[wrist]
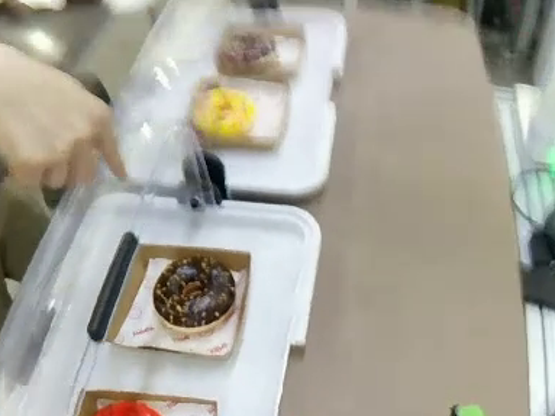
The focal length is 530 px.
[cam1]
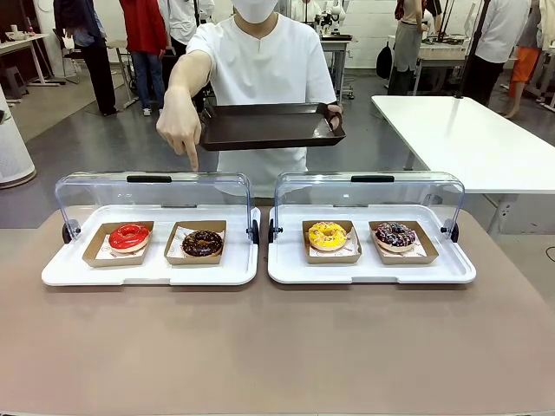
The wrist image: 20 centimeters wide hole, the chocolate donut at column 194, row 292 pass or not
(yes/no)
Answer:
yes
